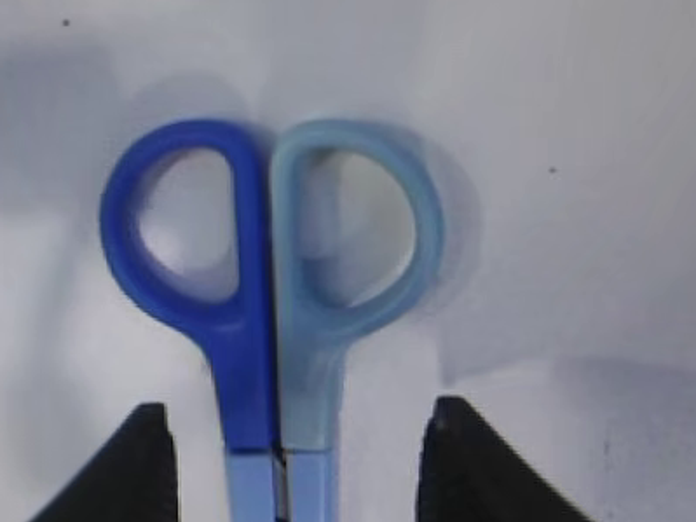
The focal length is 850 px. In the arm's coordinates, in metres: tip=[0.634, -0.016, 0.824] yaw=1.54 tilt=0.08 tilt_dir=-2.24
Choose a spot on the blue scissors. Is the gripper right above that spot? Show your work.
Blue scissors: pixel (271, 295)
Spot straight below the gripper: (297, 364)
Error right in the image ≈ -0.004 m
Error up in the image ≈ 0.011 m
Image right, in the arm's axes = (cos(yaw), sin(yaw)) = (cos(1.54), sin(1.54)) = (0.031, 1.000)
Image up, in the arm's axes = (-sin(yaw), cos(yaw)) = (-1.000, 0.031)
Move = error right × image right + error up × image up = -0.004 × (0.031, 1.000) + 0.011 × (-1.000, 0.031) = (-0.011, -0.004) m
Goal = tip + move = (0.634, -0.016) + (-0.011, -0.004) = (0.623, -0.020) m
Length of the move = √((-0.011)² + (-0.004)²) = 0.012 m
Lined up (within 0.02 m)? 0.012 < 0.02, so yes
